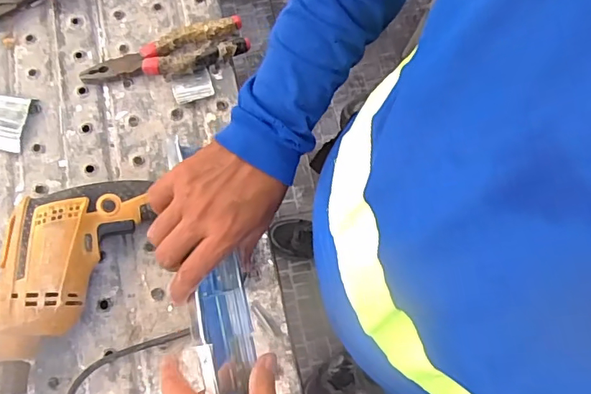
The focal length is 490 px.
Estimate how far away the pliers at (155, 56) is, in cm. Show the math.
Edges: (80, 80), (241, 26)
True size across the view ≈ 19.9 cm
Apparent size = sqrt((241 - 80)^2 + (80 - 26)^2) = 170 px
Depth = focal length * true size / apparent size = 490 * 19.9 / 170 = 57.4 cm
